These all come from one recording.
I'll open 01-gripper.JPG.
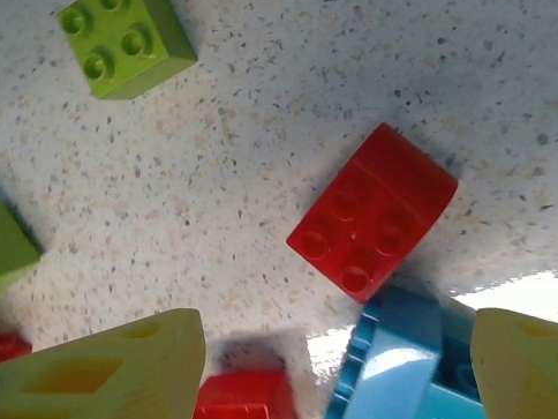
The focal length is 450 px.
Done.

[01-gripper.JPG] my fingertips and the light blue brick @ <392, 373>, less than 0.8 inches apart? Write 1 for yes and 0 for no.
0

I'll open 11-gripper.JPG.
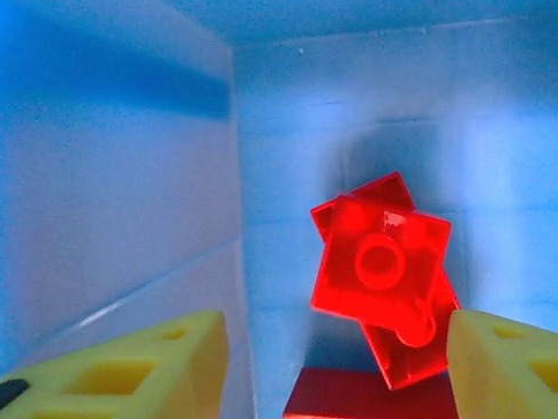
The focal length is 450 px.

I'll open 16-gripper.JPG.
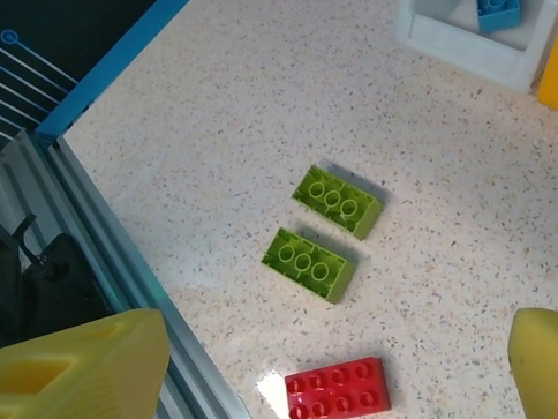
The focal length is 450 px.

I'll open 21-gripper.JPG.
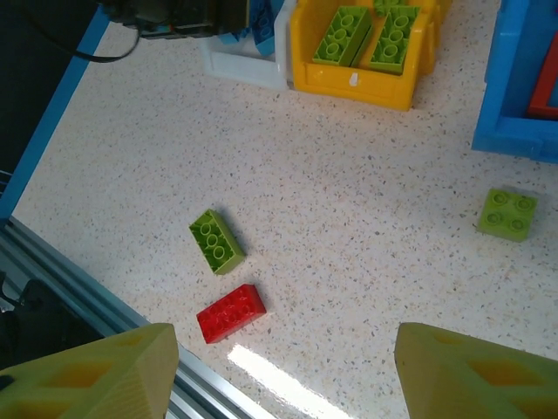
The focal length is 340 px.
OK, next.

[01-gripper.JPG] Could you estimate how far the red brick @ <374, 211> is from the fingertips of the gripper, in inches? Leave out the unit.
1.9

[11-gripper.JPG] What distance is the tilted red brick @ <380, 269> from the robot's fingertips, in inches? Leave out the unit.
1.8

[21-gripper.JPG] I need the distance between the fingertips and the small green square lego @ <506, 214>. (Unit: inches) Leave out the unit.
9.2

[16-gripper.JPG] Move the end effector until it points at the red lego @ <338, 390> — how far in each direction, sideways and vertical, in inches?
0.1 to the right / 7.2 down

